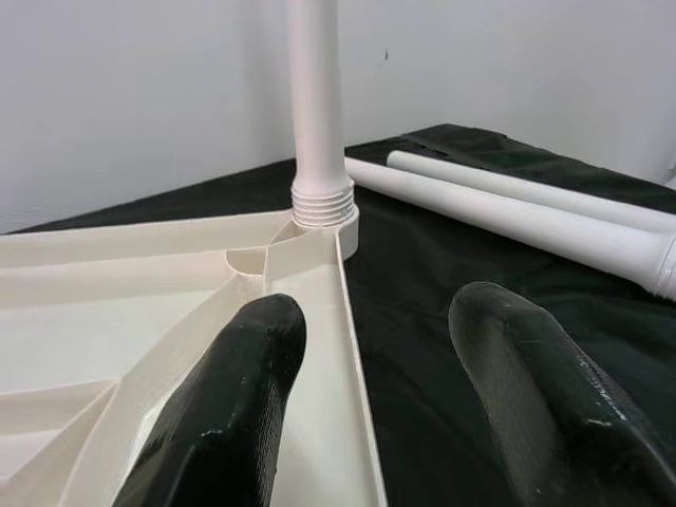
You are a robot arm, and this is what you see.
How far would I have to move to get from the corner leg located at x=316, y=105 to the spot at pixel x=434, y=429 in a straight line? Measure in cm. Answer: 21.9 centimetres
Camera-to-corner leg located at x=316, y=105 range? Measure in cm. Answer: 29.4 centimetres
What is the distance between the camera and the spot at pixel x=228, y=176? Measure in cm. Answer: 52.9 centimetres
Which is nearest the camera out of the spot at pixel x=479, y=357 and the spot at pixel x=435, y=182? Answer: the spot at pixel x=479, y=357
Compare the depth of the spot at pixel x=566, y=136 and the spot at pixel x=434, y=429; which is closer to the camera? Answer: the spot at pixel x=434, y=429
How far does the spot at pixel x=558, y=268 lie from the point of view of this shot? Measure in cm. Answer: 33.4 centimetres
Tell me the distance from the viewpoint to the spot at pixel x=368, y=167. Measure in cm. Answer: 45.4 centimetres
